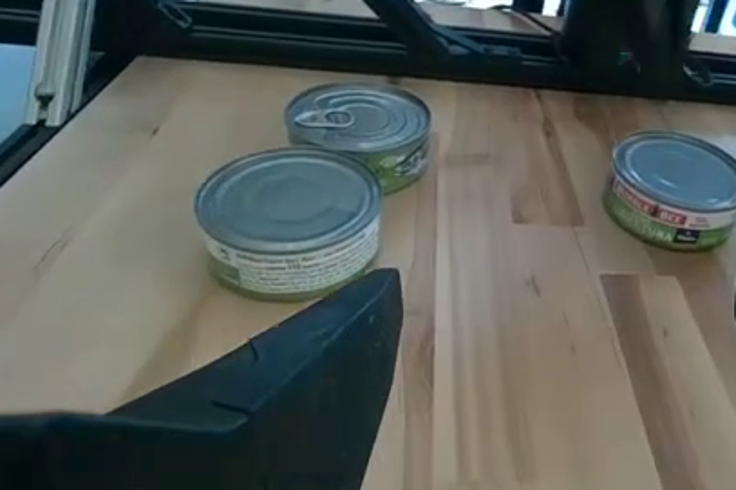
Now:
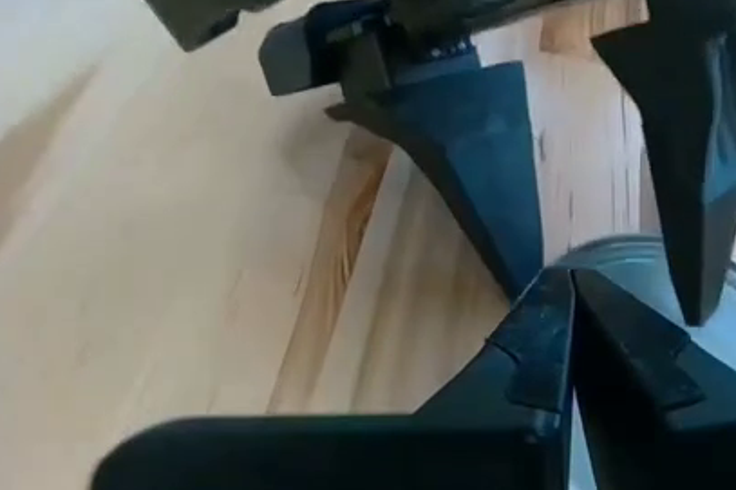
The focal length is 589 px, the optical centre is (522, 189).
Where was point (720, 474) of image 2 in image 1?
on the gripper
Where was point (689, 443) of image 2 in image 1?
on the gripper
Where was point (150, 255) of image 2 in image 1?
hidden
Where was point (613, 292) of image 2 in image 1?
on the gripper
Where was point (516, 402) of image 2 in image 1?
on the gripper
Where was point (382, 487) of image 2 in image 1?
on the gripper
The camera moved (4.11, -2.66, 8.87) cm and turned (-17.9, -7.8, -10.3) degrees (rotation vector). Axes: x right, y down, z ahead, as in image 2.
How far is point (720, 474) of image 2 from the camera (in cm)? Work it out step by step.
Same point in image 1: it moves with the camera, so can't triangulate
Estimated depth ≈ 4.5 cm
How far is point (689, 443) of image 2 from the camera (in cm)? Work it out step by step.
Same point in image 1: it moves with the camera, so can't triangulate
Estimated depth ≈ 5.1 cm
